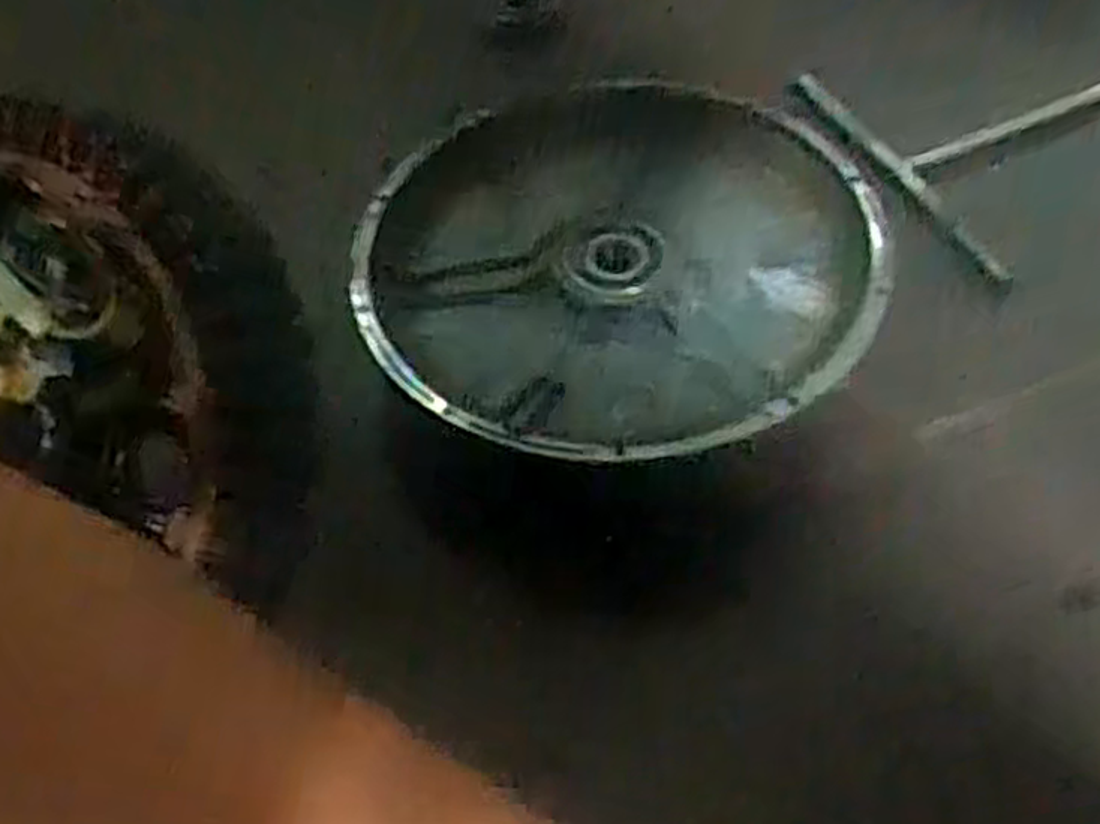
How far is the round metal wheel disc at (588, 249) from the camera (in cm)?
48.4
